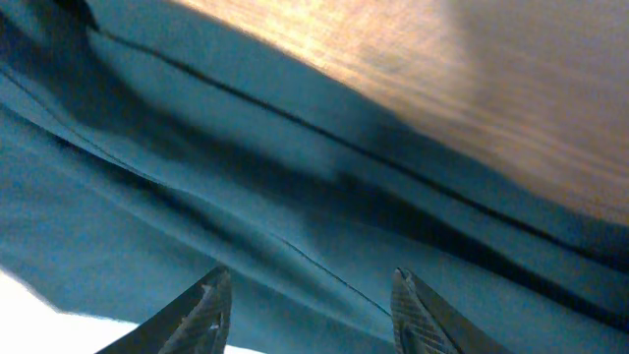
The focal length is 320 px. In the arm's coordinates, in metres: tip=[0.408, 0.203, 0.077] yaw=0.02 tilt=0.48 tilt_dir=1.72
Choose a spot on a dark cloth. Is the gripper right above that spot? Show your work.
Dark cloth: pixel (178, 173)
Going straight down, the gripper lands at: (322, 245)
Gap right in the image ≈ -0.085 m
Gap up in the image ≈ 0.040 m
Image right, in the arm's axes = (cos(yaw), sin(yaw)) = (cos(0.02), sin(0.02)) = (1.000, 0.020)
Image up, in the arm's axes = (-sin(yaw), cos(yaw)) = (-0.020, 1.000)
Move = gap right × image right + gap up × image up = -0.085 × (1.000, 0.020) + 0.040 × (-0.020, 1.000) = (-0.086, 0.038) m
New position = tip + move = (0.408, 0.203) + (-0.086, 0.038) = (0.322, 0.241) m
Length of the move = √((-0.086)² + 0.038²) = 0.094 m
Lined up (within 0.02 m)? 0.094 ≥ 0.02, so no
